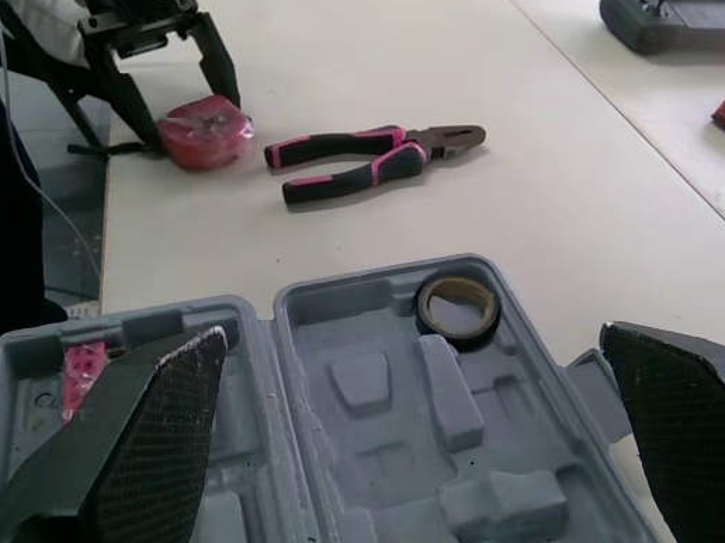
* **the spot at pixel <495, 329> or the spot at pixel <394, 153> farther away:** The spot at pixel <394, 153>.
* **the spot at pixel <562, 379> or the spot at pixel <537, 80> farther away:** The spot at pixel <537, 80>.
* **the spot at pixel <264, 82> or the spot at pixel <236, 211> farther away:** The spot at pixel <264, 82>.
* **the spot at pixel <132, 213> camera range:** 34.1 centimetres.
